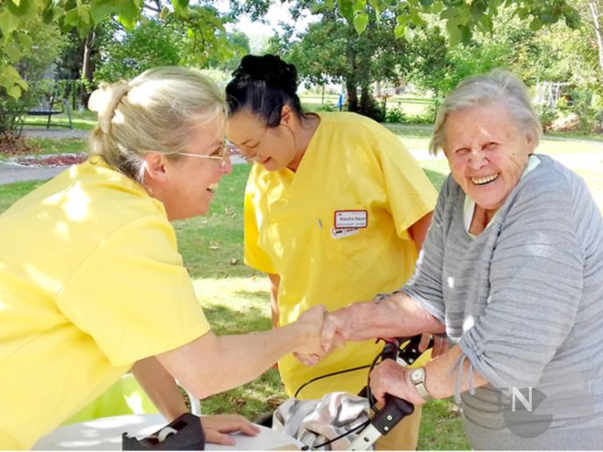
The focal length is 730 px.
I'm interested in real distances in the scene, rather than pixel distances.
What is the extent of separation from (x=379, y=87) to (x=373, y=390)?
83.5 ft

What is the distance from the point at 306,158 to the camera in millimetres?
2912

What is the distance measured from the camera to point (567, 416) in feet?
6.60

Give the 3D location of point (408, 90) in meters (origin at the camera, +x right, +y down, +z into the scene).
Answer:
(4.96, -6.29, 33.91)

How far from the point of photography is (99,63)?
26527 millimetres

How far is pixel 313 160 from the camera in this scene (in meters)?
2.90

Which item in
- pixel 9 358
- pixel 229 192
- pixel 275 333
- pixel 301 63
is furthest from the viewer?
pixel 301 63

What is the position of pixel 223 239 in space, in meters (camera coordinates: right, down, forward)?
(-0.92, 0.16, 8.66)

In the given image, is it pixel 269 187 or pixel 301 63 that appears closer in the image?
pixel 269 187

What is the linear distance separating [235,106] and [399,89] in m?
32.3

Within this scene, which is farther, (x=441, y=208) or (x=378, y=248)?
(x=378, y=248)

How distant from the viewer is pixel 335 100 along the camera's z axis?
1165 inches

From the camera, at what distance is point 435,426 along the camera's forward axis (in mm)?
4516

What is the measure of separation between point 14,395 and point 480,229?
136cm

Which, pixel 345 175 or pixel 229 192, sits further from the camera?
pixel 229 192

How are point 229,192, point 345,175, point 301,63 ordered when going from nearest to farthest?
point 345,175 → point 229,192 → point 301,63

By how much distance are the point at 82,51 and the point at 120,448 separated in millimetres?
29730

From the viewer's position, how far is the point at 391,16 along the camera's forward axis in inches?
879

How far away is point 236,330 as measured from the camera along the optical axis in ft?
19.3

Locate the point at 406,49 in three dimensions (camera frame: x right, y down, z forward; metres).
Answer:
(3.44, -5.78, 23.92)

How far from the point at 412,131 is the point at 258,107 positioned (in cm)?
1944

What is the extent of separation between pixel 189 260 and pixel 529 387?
6.11 m

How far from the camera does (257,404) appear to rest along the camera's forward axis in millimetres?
4707
